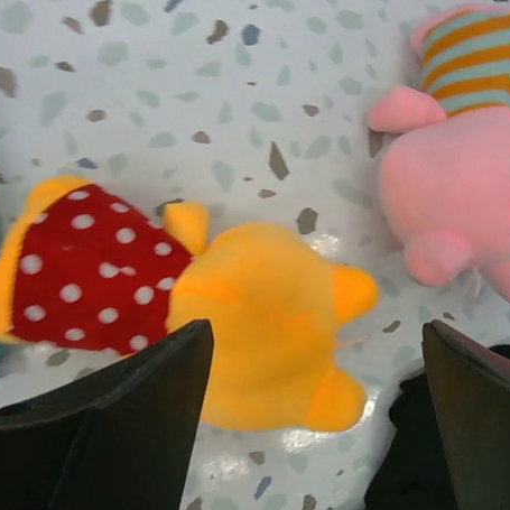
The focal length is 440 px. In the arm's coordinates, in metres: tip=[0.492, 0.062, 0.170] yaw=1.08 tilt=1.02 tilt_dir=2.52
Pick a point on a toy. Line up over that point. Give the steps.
Toy: at (84, 277)
Where the gripper would land: (287, 330)
Error right in the picture ≈ -0.095 m
Error up in the picture ≈ 0.024 m
Picture right, in the arm's axes = (cos(yaw), sin(yaw)) = (cos(1.08), sin(1.08)) = (0.471, 0.882)
Picture up, in the arm's axes = (-sin(yaw), cos(yaw)) = (-0.882, 0.471)
Move = error right * picture right + error up * picture up = -0.095 * (0.471, 0.882) + 0.024 * (-0.882, 0.471) = (-0.066, -0.072) m
Target = tip + move = (0.492, 0.062) + (-0.066, -0.072) = (0.426, -0.010) m
Length of the move = sqrt((-0.066)^2 + (-0.072)^2) = 0.098 m
Lined up before moving (within 0.02 m)? 0.098 >= 0.02, so no
